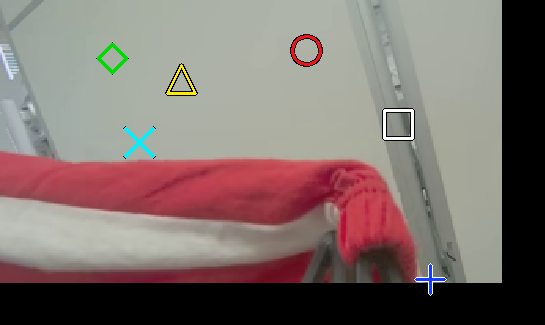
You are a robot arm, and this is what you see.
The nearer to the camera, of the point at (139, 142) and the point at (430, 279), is the point at (430, 279).
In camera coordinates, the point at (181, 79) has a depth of 37in.
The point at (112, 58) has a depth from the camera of 42in.
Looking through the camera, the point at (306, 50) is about 29in away.
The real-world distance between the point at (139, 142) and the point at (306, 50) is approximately 20in.
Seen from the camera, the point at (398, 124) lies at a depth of 26in.
